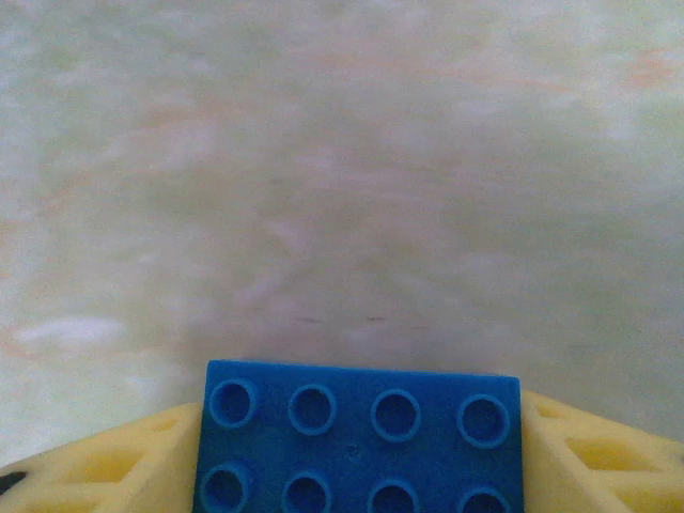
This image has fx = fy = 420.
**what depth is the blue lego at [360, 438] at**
Around 8.0 centimetres.

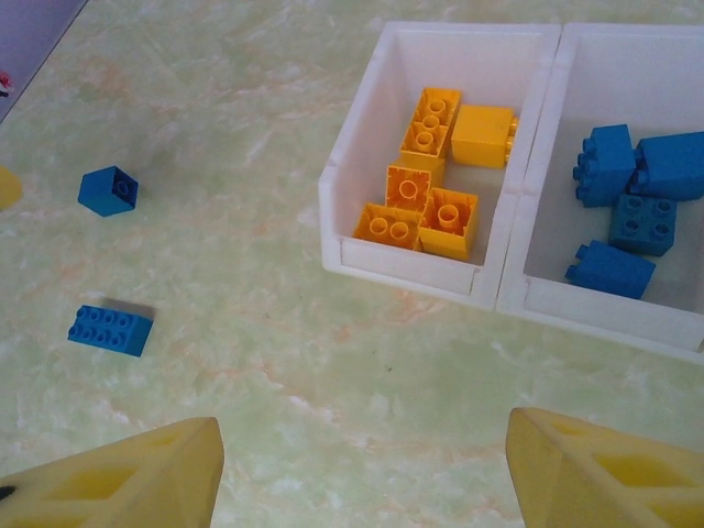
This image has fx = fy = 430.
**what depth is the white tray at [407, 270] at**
Around 28.0 centimetres.

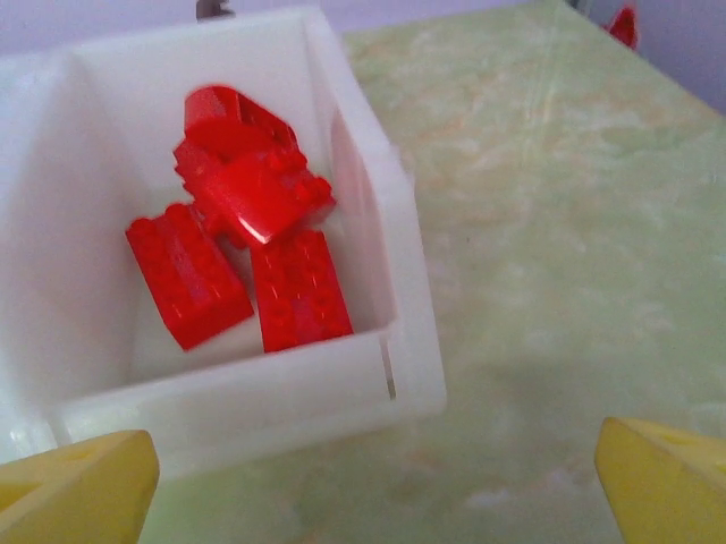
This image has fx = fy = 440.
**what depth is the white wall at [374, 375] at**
Around 12.6 centimetres.

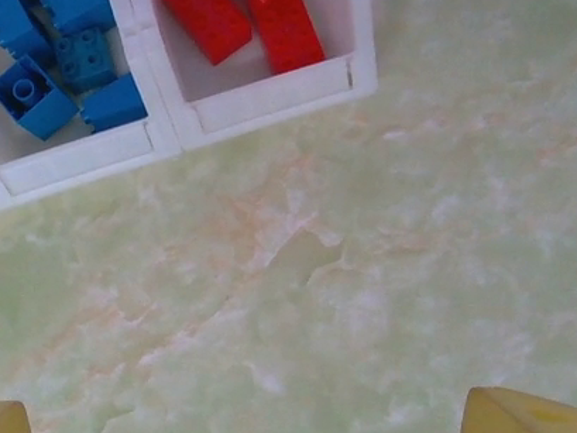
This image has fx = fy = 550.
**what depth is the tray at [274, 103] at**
Around 31.8 centimetres.

